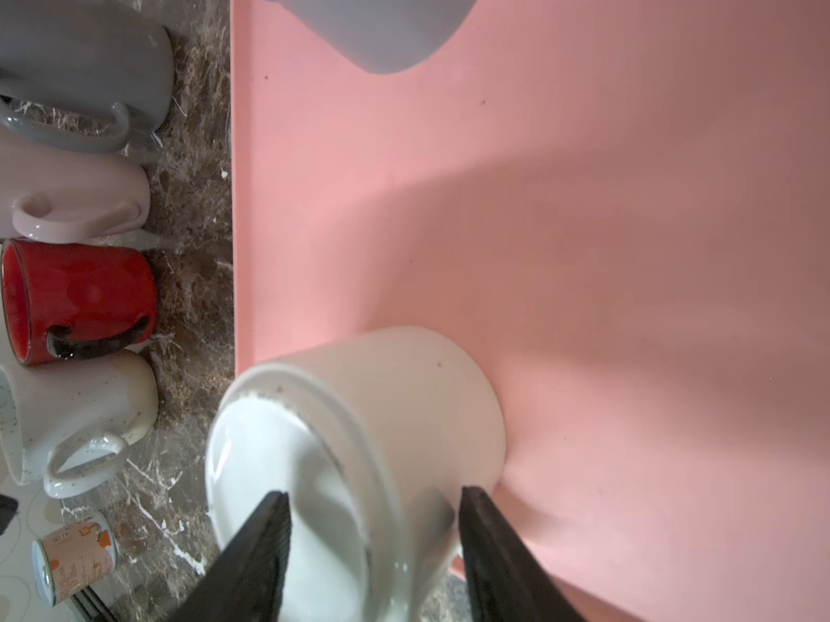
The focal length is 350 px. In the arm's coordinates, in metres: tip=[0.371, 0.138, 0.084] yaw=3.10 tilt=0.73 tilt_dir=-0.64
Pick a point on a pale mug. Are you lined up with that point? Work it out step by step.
Pale mug: pixel (50, 188)
Spot straight below the gripper: (371, 508)
Error right in the picture ≈ -0.269 m
Error up in the picture ≈ 0.115 m
Picture right, in the arm's axes = (cos(yaw), sin(yaw)) = (cos(3.10), sin(3.10)) = (-0.999, 0.042)
Picture up, in the arm's axes = (-sin(yaw), cos(yaw)) = (-0.042, -0.999)
Move = error right * picture right + error up * picture up = -0.269 * (-0.999, 0.042) + 0.115 * (-0.042, -0.999) = (0.264, -0.126) m
New position = tip + move = (0.371, 0.138) + (0.264, -0.126) = (0.635, 0.012) m
Distance to move = sqrt(0.264^2 + (-0.126)^2) = 0.293 m
Lined up (within 0.02 m)? 0.293 >= 0.02, so no
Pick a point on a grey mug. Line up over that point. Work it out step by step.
Grey mug: pixel (55, 58)
Spot straight below the gripper: (371, 508)
Error right in the picture ≈ -0.240 m
Error up in the picture ≈ 0.185 m
Picture right, in the arm's axes = (cos(yaw), sin(yaw)) = (cos(3.10), sin(3.10)) = (-0.999, 0.042)
Picture up, in the arm's axes = (-sin(yaw), cos(yaw)) = (-0.042, -0.999)
Move = error right * picture right + error up * picture up = -0.240 * (-0.999, 0.042) + 0.185 * (-0.042, -0.999) = (0.232, -0.195) m
New position = tip + move = (0.371, 0.138) + (0.232, -0.195) = (0.603, -0.057) m
Distance to move = sqrt(0.232^2 + (-0.195)^2) = 0.303 m
Lined up already (within 0.02 m)? 0.303 >= 0.02, so no
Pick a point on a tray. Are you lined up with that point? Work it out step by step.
Tray: pixel (633, 270)
Spot straight below the gripper: (371, 508)
Error right in the picture ≈ 0.055 m
Error up in the picture ≈ 0.060 m
Picture right, in the arm's axes = (cos(yaw), sin(yaw)) = (cos(3.10), sin(3.10)) = (-0.999, 0.042)
Picture up, in the arm's axes = (-sin(yaw), cos(yaw)) = (-0.042, -0.999)
Move = error right * picture right + error up * picture up = 0.055 * (-0.999, 0.042) + 0.060 * (-0.042, -0.999) = (-0.057, -0.058) m
New position = tip + move = (0.371, 0.138) + (-0.057, -0.058) = (0.314, 0.080) m
Distance to move = sqrt((-0.057)^2 + (-0.058)^2) = 0.081 m
Lined up (within 0.02 m)? 0.081 >= 0.02, so no
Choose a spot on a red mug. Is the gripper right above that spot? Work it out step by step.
Red mug: pixel (76, 296)
Spot straight below the gripper: (371, 508)
Error right in the picture ≈ -0.275 m
Error up in the picture ≈ 0.046 m
Picture right, in the arm's axes = (cos(yaw), sin(yaw)) = (cos(3.10), sin(3.10)) = (-0.999, 0.042)
Picture up, in the arm's axes = (-sin(yaw), cos(yaw)) = (-0.042, -0.999)
Move = error right * picture right + error up * picture up = -0.275 * (-0.999, 0.042) + 0.046 * (-0.042, -0.999) = (0.273, -0.058) m
New position = tip + move = (0.371, 0.138) + (0.273, -0.058) = (0.644, 0.080) m
Distance to move = sqrt(0.273^2 + (-0.058)^2) = 0.279 m
Lined up (within 0.02 m)? 0.279 >= 0.02, so no
